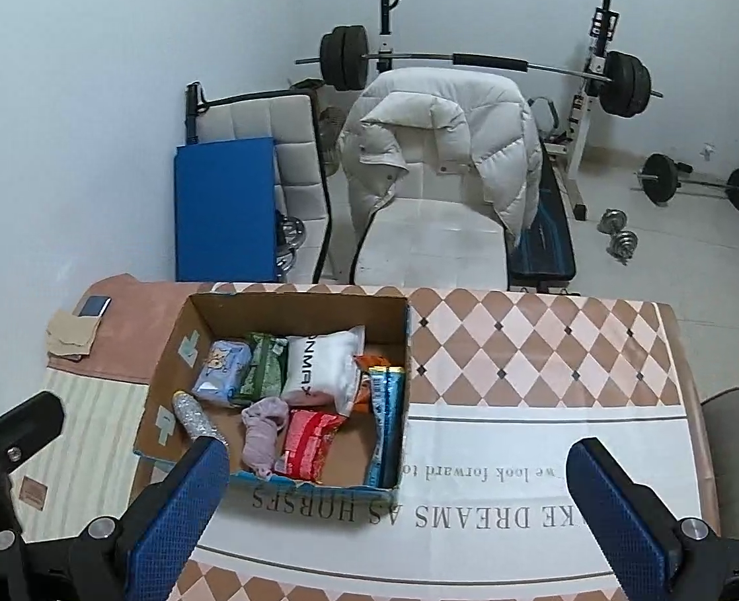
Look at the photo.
What depth does the camera see the open cardboard box at (165, 377) at (centimetres)?

Approx. 51.1 centimetres

Depth estimate for the spot at (549, 501), please. [centimetres]

Approx. 44.5 centimetres

Depth check: which is nearer the camera, the spot at (233, 461) or the spot at (603, 73)?

The spot at (233, 461)

The spot at (654, 399): more than 21 centimetres from the lens or not? (yes/no)

Yes

Distance of the spot at (724, 159) from the lens (centimetres)?

Approx. 178.6 centimetres

Tell me the distance from the camera to the spot at (257, 408). [centimetres]

Approx. 50.5 centimetres

